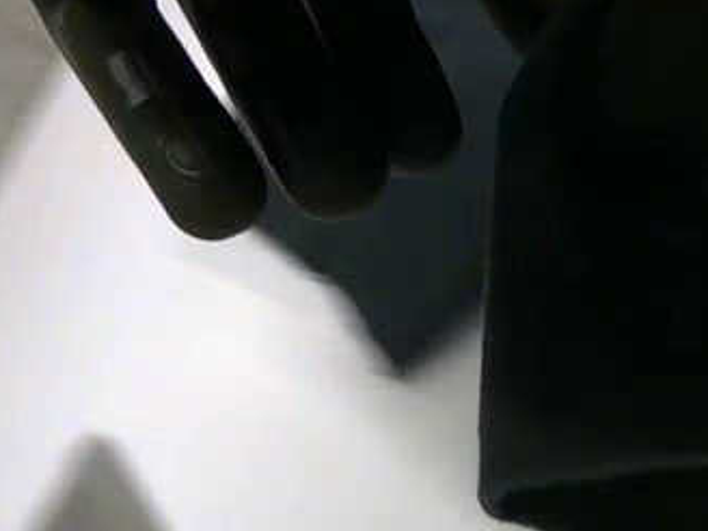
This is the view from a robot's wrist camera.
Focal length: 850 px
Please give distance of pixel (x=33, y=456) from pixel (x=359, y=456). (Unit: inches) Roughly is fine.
About 9 inches.
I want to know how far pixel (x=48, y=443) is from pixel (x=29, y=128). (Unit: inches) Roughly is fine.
About 12 inches apart.
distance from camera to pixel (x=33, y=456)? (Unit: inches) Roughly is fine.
Roughly 17 inches from the viewpoint.
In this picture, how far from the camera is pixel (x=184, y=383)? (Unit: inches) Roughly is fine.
15 inches or so.
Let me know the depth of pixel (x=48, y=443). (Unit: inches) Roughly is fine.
Around 17 inches.
